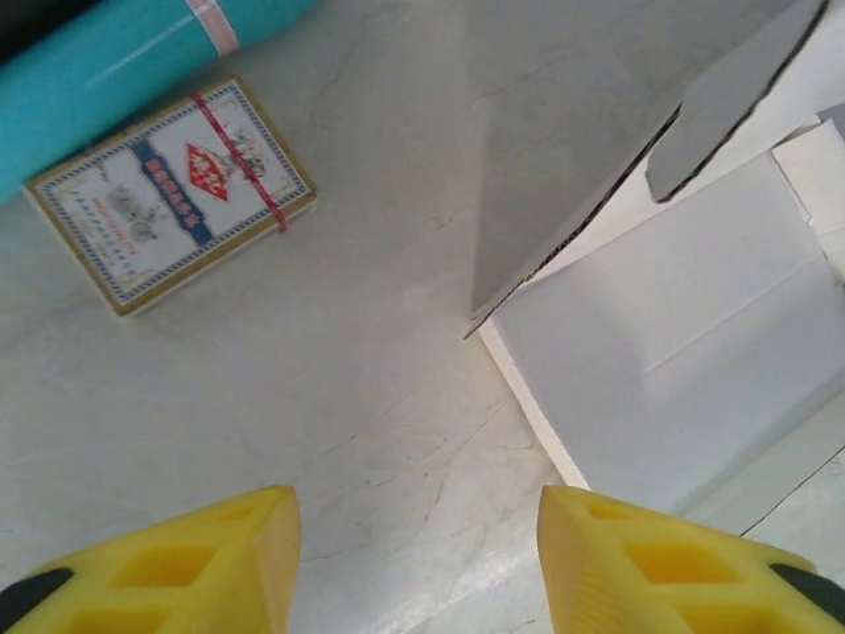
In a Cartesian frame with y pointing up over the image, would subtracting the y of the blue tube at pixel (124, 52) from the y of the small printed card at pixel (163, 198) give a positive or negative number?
Negative.

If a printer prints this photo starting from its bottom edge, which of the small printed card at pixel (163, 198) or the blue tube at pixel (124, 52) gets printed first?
The small printed card.

